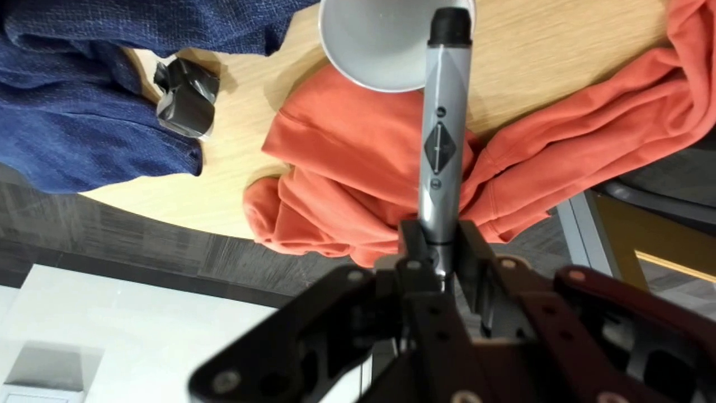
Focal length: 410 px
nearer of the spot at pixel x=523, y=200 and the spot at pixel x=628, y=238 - the spot at pixel x=523, y=200
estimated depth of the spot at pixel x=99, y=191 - 60.1 cm
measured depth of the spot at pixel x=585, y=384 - 7.3 cm
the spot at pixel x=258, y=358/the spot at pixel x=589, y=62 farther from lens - the spot at pixel x=589, y=62
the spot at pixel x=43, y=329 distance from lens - 231.6 cm
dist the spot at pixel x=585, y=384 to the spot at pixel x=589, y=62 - 39.8 cm
